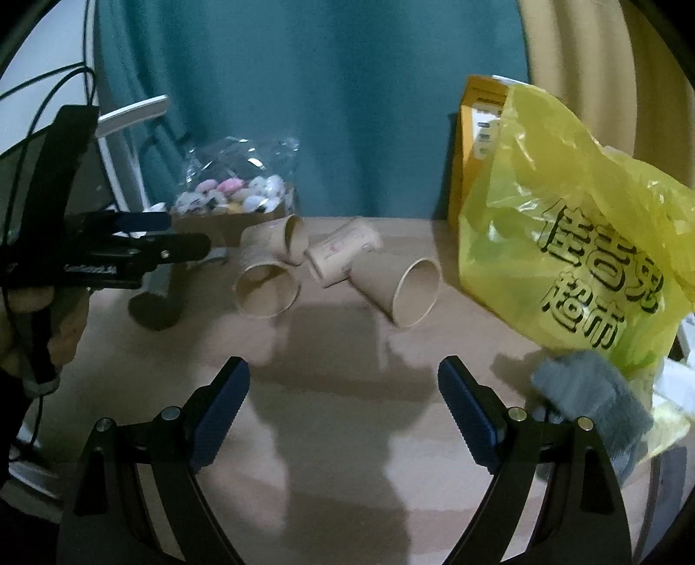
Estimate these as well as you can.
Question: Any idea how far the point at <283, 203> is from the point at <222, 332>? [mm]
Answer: Close to 235 mm.

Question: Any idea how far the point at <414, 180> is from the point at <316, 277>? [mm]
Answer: Close to 235 mm.

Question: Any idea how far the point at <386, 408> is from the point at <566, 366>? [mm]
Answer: Close to 156 mm.

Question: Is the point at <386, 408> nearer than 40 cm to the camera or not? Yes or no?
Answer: Yes.

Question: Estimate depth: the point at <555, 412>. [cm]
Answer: The depth is 15.2 cm.

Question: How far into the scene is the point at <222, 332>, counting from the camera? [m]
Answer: Close to 0.289 m.

